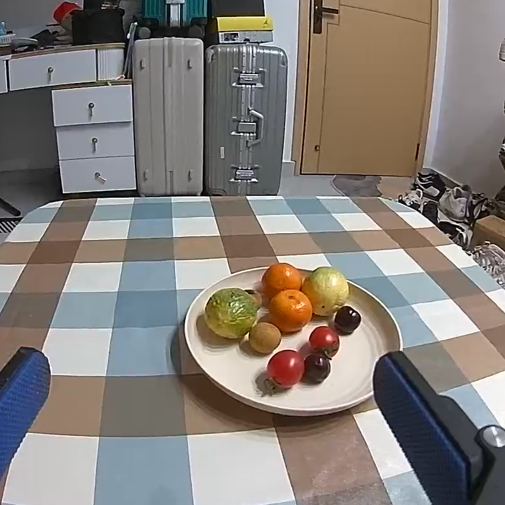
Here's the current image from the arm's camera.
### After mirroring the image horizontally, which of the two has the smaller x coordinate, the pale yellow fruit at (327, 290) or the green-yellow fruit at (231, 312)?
The pale yellow fruit

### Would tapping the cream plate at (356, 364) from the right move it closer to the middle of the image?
Yes

